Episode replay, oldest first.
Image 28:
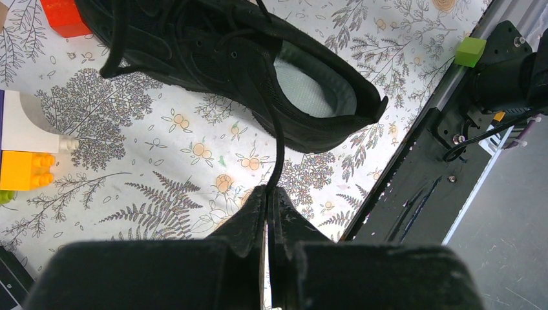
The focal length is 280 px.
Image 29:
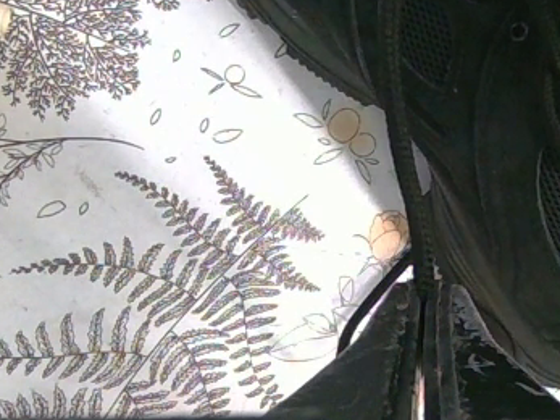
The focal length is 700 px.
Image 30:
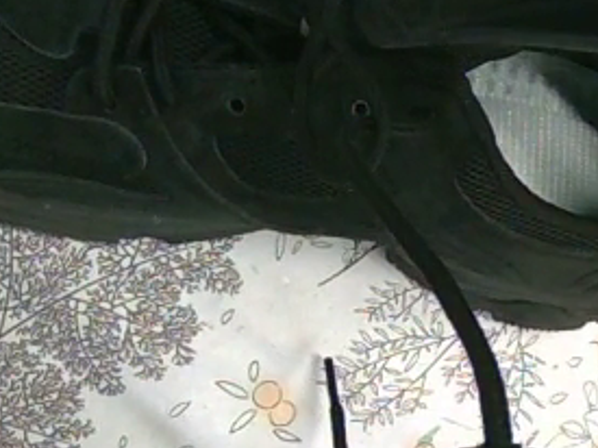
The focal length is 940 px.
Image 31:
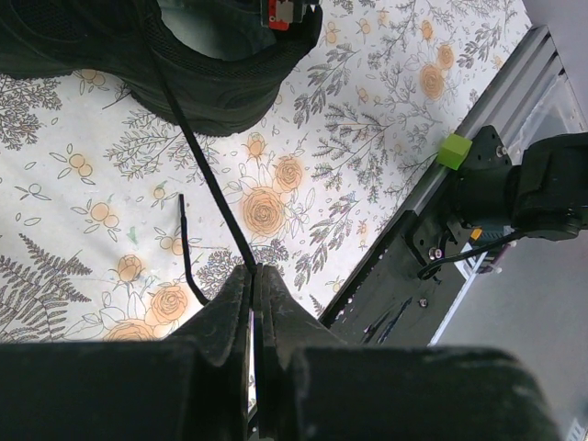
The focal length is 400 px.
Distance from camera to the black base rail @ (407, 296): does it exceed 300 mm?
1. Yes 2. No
1.

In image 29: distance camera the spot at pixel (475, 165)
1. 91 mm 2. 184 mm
2.

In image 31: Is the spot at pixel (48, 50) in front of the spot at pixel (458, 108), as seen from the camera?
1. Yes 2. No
1.

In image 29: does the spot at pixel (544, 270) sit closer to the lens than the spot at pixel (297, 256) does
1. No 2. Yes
2.

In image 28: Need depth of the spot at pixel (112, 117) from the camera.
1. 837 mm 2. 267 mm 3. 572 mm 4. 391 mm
2.

